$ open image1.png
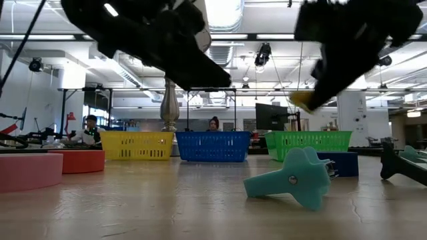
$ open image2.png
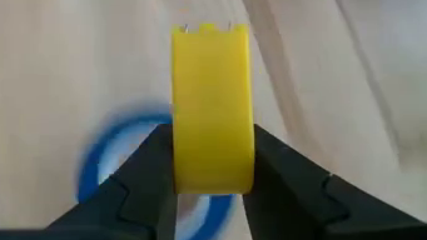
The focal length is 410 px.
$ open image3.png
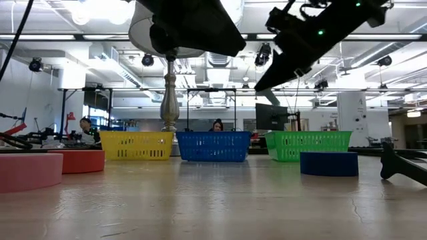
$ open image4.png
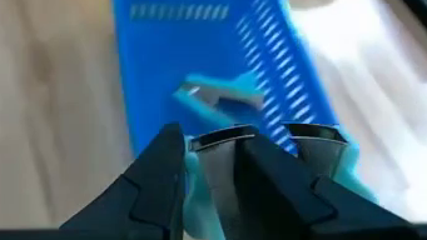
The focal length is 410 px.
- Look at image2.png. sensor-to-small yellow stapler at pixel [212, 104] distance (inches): 3.5
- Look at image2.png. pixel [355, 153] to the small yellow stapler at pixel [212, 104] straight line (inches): 4.7
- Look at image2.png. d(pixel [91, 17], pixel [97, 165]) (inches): 3.0
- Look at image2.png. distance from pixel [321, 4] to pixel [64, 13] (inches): 4.9
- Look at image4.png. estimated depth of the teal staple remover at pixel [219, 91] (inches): 10.6
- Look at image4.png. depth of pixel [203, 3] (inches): 11.6
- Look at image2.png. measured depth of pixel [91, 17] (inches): 7.5
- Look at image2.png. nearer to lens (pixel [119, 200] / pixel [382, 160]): pixel [119, 200]
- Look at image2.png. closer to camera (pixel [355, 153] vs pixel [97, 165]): pixel [97, 165]
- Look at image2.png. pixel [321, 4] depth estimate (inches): 7.8
